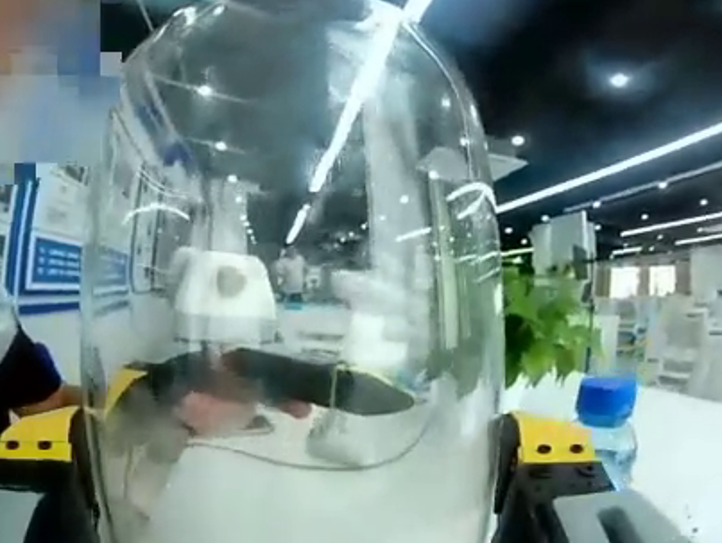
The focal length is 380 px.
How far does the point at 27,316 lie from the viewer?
4.356 ft

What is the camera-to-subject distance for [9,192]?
3.629 ft

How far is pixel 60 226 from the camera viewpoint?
1625mm

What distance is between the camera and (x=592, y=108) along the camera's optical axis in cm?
265.7

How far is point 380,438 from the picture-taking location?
81 mm

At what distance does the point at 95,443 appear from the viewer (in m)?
0.071

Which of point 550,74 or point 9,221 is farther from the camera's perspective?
point 550,74

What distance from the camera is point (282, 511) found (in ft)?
0.235

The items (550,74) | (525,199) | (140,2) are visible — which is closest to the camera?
(140,2)

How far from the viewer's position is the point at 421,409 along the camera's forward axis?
0.282 ft

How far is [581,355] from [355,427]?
66.5 centimetres

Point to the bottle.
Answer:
[608,418]

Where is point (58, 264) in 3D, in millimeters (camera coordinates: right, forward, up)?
(-1682, 1629, -6)

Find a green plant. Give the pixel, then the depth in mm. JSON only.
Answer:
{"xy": [549, 328], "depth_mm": 603}

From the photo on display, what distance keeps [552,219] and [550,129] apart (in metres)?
1.765

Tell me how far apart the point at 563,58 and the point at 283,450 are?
3.064 meters

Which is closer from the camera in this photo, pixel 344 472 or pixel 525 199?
pixel 344 472

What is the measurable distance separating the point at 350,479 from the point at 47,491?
67 millimetres

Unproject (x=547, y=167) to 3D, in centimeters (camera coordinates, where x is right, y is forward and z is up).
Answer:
(214.5, 378.8, 108.2)
